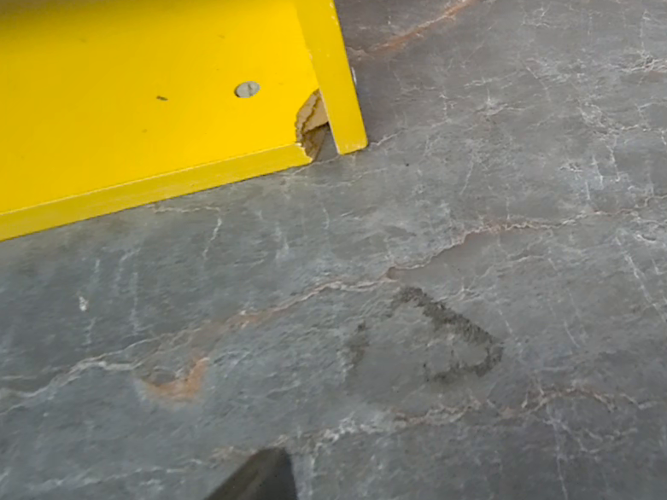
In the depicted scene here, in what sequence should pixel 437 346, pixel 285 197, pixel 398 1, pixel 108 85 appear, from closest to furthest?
pixel 437 346 < pixel 285 197 < pixel 108 85 < pixel 398 1

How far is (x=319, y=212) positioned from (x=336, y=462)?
8.4cm

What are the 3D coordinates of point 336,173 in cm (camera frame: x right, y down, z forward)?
(0.3, -2.8, 23.4)

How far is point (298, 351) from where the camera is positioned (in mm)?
194

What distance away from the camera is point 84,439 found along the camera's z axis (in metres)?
0.199

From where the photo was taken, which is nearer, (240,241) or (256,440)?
(256,440)

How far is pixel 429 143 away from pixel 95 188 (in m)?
0.115

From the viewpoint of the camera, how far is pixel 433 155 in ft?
0.746

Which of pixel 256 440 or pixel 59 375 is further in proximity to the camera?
pixel 59 375

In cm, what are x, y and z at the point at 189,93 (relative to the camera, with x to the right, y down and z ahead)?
(-5.3, -5.9, 24.9)

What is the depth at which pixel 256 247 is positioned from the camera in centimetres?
22.1

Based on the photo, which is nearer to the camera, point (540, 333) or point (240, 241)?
point (540, 333)

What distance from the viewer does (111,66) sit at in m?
0.264

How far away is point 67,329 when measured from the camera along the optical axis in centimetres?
22.0

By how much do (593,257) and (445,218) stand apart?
5.5cm

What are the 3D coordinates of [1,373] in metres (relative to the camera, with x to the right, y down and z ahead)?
(-0.090, 0.031, 0.217)

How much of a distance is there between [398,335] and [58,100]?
0.160 m

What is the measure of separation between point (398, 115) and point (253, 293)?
8.8 centimetres

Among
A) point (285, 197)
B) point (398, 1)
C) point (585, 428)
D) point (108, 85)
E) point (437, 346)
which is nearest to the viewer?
point (585, 428)

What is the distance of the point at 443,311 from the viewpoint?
18.8 centimetres

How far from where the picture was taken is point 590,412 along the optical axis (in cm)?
15.9

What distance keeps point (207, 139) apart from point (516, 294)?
12.7cm

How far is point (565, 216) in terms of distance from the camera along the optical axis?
193mm
